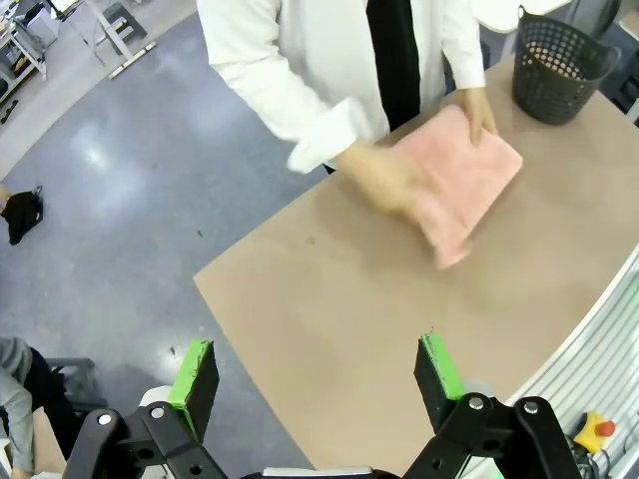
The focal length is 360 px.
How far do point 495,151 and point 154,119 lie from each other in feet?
7.420

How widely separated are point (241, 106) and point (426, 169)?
1.721 meters

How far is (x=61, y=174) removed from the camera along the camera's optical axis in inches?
88.56

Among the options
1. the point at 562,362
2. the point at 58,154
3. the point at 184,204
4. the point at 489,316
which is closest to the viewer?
the point at 489,316

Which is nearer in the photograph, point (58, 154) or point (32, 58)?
point (58, 154)

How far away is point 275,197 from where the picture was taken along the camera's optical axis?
1830 mm

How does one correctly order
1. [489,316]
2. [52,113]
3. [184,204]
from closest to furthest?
[489,316] → [184,204] → [52,113]

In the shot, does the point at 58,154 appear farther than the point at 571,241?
Yes

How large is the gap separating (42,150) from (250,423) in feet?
9.275

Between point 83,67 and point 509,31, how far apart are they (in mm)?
3611

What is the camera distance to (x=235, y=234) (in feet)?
5.892

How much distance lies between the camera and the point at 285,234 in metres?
0.763

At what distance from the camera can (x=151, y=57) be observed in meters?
2.547

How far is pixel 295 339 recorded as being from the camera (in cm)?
68.2

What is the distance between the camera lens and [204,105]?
2183 millimetres

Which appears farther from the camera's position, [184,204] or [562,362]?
[184,204]

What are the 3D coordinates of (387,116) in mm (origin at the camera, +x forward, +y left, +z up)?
(775, -158, 292)

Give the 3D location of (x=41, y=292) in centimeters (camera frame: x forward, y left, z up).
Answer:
(190.9, 185.1, -31.9)

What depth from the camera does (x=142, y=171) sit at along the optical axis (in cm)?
207.3

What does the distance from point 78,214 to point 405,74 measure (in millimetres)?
2271

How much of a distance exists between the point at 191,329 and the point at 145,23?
3.048 m

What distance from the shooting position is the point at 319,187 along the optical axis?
2.588 ft

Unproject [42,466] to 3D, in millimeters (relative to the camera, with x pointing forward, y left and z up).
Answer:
(780, 921, -740)
